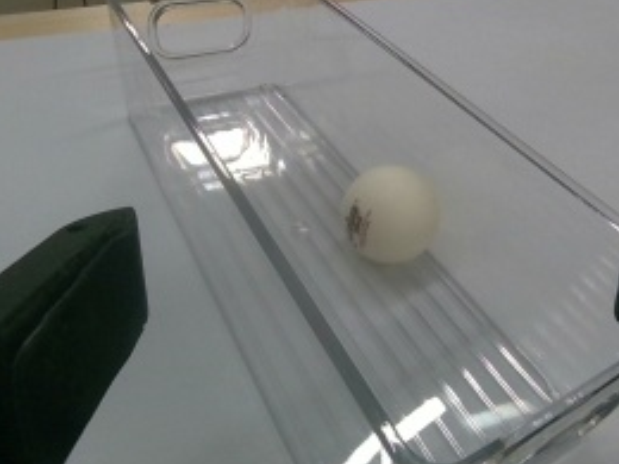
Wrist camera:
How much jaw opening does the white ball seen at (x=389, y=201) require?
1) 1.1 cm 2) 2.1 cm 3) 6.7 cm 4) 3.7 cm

4) 3.7 cm

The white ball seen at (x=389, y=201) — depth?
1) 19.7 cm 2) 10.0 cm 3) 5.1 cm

1) 19.7 cm

